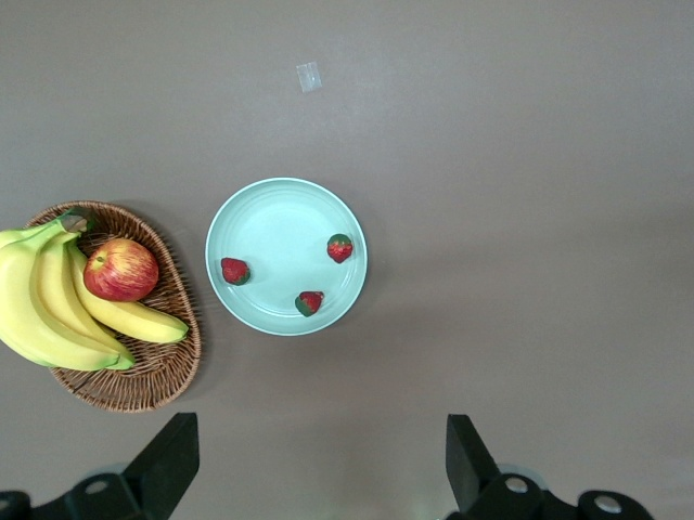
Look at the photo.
The distance separating the red strawberry @ (309, 300) from the fingertips is 36.5 cm.
In the photo, the apple @ (121, 271) is found to the left of the gripper.
Measured from the fingertips, the round mint-green plate @ (275, 224) is 39.0 cm away.
